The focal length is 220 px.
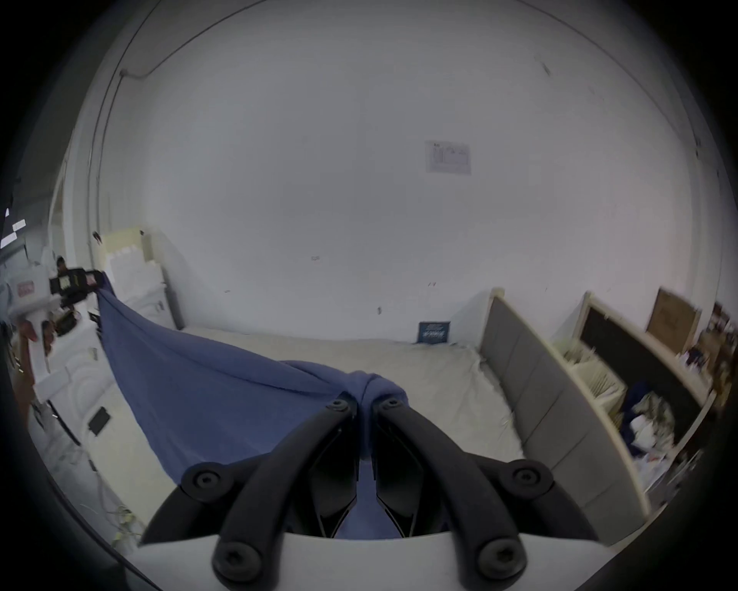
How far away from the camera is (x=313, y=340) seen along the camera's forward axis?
48.01 inches

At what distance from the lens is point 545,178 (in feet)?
2.677

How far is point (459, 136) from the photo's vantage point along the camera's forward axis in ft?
2.671

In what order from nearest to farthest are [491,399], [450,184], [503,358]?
[491,399] < [503,358] < [450,184]

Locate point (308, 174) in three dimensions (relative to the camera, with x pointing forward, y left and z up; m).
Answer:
(0.952, 0.300, 0.601)

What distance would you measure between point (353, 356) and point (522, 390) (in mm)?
780

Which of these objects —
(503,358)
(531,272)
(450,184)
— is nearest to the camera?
(503,358)

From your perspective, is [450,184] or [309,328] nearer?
[450,184]

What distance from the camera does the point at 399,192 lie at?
3.131 ft

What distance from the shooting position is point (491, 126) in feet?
2.514

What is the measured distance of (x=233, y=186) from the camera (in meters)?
0.986

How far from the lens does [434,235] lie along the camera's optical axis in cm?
101.2

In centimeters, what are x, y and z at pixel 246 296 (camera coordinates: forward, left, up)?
(122.7, 76.9, -0.4)

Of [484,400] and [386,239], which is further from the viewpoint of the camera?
[386,239]

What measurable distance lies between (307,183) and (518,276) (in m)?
1.223

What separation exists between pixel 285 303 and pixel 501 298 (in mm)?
1169

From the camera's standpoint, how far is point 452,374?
0.903 meters

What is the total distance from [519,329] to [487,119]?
101.8cm

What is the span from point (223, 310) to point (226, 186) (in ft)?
2.663

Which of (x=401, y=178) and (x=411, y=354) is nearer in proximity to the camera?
(x=401, y=178)

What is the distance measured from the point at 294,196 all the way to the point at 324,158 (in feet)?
0.807

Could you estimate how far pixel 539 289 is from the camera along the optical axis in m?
1.042

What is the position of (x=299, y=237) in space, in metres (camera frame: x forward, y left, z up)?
(1.073, 0.364, 0.304)
